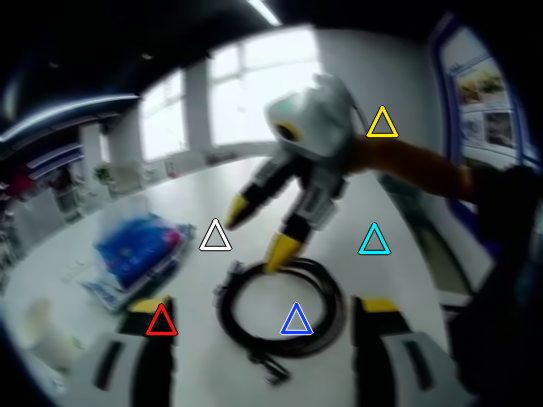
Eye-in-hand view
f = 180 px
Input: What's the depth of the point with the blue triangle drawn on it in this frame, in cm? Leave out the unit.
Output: 15.6
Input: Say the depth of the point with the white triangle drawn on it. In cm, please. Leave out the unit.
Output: 32.4
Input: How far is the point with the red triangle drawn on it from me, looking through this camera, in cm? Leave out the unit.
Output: 6.7
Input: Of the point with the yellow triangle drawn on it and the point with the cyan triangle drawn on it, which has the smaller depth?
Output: point with the cyan triangle drawn on it
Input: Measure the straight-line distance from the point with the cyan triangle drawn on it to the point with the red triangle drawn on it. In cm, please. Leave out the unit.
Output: 31.7
